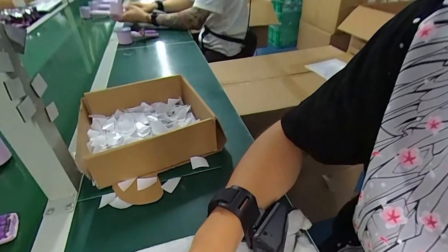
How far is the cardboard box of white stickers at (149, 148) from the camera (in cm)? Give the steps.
Edge pixels: (75, 161), (217, 118)
Real size ≈ 28.1 cm
Apparent size = √((217 - 75)² + (161 - 118)²) = 148 px
Focal length ≈ 250 px
Distance from the camera = focal length × real size / apparent size = 250 × 28.1 / 148 = 47.5 cm
